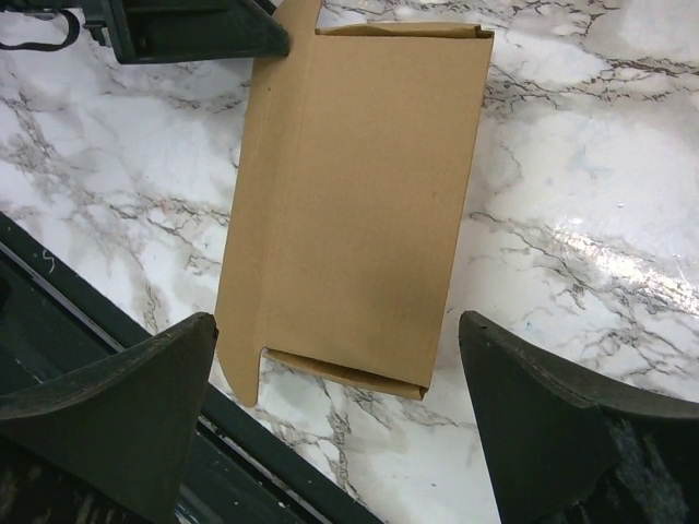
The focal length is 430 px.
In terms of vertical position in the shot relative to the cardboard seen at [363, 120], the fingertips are further down.
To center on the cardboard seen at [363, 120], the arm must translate right.
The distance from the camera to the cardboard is 8.6 in.
